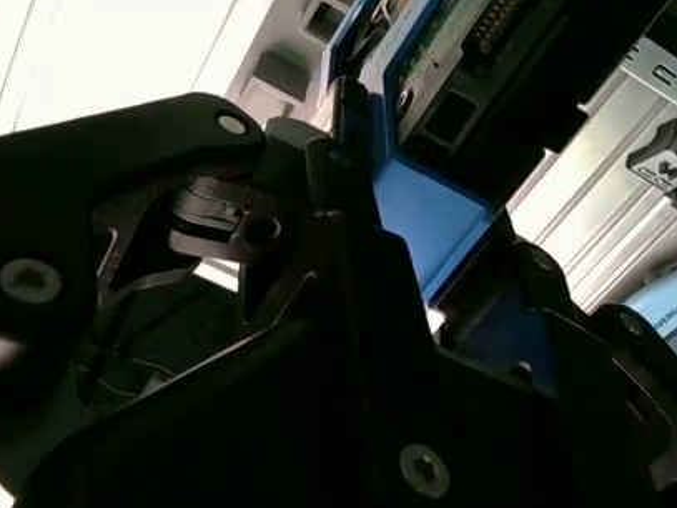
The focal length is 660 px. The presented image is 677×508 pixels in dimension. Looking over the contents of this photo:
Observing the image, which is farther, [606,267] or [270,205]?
[606,267]

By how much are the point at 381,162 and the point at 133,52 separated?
14.85 inches

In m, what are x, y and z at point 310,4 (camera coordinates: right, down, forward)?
(-0.019, -0.164, 0.421)

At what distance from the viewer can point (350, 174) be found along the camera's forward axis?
11.6 cm

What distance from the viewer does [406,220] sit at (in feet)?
0.437

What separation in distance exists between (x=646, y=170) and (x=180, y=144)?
1.058 ft

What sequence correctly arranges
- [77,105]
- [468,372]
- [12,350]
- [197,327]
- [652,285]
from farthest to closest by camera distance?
[197,327] → [652,285] → [77,105] → [468,372] → [12,350]

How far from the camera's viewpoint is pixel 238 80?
0.457m

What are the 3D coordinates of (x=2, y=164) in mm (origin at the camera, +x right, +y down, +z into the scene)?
(-41, -11, 80)

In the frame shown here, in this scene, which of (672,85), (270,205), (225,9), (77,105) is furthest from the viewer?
(77,105)

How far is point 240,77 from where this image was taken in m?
0.457

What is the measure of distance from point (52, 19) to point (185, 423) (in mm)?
451

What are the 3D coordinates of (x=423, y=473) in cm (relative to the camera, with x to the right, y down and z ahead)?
(0.9, 2.3, 7.0)

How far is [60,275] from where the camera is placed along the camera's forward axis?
71 mm

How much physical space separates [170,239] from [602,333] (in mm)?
80

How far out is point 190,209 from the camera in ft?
0.355

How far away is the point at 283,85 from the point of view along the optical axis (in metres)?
0.425

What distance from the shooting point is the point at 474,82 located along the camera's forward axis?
125mm

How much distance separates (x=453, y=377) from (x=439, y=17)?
9.2 cm

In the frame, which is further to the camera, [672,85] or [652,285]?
[652,285]

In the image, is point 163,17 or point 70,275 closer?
point 70,275

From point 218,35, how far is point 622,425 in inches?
16.32

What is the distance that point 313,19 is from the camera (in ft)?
1.307
